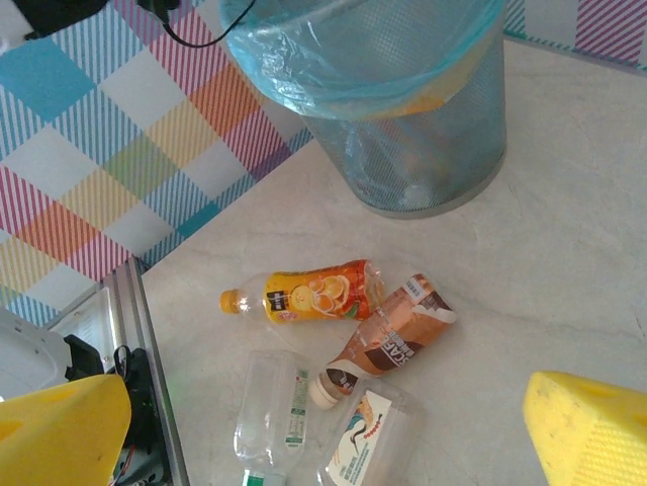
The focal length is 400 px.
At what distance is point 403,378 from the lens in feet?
1.299

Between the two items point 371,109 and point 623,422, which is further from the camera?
point 371,109

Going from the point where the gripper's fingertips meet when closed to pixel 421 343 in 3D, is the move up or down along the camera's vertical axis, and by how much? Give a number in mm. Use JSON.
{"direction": "down", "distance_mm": 58}

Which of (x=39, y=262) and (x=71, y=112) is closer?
(x=71, y=112)

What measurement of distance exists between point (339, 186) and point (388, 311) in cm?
26.4

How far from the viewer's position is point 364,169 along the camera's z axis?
1.467ft

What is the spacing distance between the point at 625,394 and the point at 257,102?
0.676 meters

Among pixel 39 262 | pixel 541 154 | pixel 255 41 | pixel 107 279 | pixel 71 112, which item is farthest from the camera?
pixel 107 279

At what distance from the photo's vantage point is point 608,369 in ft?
1.072

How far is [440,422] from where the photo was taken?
359 millimetres

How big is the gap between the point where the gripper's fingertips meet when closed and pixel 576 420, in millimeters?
51

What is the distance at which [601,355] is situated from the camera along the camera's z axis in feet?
1.095

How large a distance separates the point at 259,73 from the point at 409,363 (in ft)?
1.029

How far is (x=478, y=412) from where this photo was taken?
35.0 centimetres

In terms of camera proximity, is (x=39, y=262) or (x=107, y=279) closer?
(x=39, y=262)

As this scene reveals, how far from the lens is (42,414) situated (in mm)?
70

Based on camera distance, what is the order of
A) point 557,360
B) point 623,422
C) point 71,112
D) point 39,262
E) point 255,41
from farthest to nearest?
point 39,262 → point 71,112 → point 557,360 → point 255,41 → point 623,422

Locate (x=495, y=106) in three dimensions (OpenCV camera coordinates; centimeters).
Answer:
(18.2, -14.1, 40.6)

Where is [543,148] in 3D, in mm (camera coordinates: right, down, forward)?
(270, -115, 474)

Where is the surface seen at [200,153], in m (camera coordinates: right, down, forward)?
(-0.202, -0.156, 0.679)

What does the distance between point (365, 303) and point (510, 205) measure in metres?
0.205

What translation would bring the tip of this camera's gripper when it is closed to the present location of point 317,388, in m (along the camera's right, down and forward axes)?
(-0.002, 0.108, 0.302)

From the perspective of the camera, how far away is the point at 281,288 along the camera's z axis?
0.450m

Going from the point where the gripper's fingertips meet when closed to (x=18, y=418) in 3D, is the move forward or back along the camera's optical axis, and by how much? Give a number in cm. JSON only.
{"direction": "back", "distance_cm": 2.3}

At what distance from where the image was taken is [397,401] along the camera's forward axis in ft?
1.096

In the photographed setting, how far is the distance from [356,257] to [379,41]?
0.889 feet

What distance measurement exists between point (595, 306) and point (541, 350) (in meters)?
0.064
